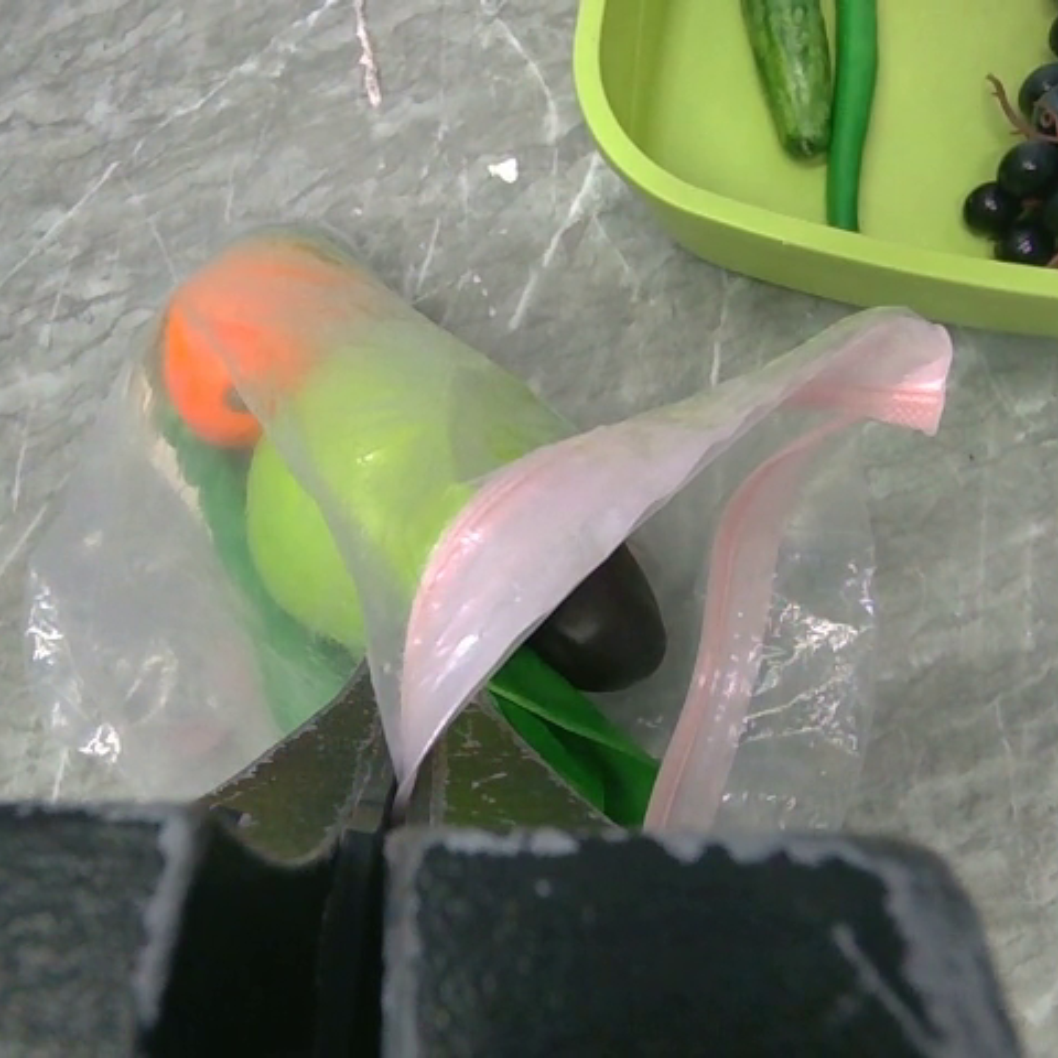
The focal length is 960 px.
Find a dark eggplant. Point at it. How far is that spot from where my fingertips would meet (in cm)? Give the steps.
Where the fingertips would meet: pixel (427, 647), depth ≈ 14.9 cm
Dark eggplant: pixel (602, 644), depth ≈ 25.8 cm
Forward = object depth - fingertip depth = 25.8 - 14.9 = 10.9 cm
Right of the fingertips ≈ 4.3 cm
Down from the fingertips ≈ 1.2 cm
Straight-line distance = √(forward² + right² + down²) = √(10.9² + 4.3² + 1.2²) = 11.8 cm
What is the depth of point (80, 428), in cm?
39.5
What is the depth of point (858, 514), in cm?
33.1
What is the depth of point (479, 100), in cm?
39.4
